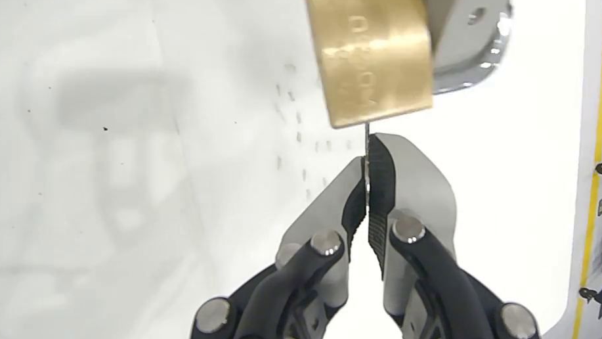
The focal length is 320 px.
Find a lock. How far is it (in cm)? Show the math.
Location: (366, 11)
Edges: (314, 47), (428, 30)
Size in the image = sqrt((428 - 314)^2 + (47 - 30)^2) = 115 px
Physical size: about 3.3 cm
Depth = focal length * physical size / size in the image = 320 * 3.3 / 115 = 9.2 cm
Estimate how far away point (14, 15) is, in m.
0.150
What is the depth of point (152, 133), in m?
0.191
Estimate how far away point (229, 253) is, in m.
0.230
